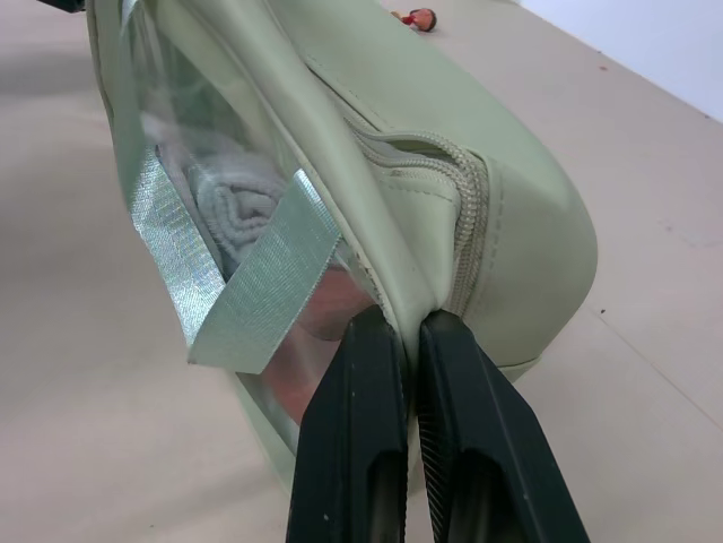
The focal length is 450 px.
Q: Of point column 394, row 126 and point column 449, row 352, which sits deeper in the scene? Reply in plain English.
A: It would be point column 394, row 126.
Q: Tell me if the zipper at column 470, row 225 is farther away than point column 72, row 524. Yes or no?
A: no
Q: I need the actual distance from point column 514, row 327 to the zipper at column 470, row 225, not the on-screen one. Reply in plain English.
A: It comes to 3.9 cm.
Q: What is the depth value of point column 557, row 282? Reply in plain English.
A: Close to 11.6 cm.
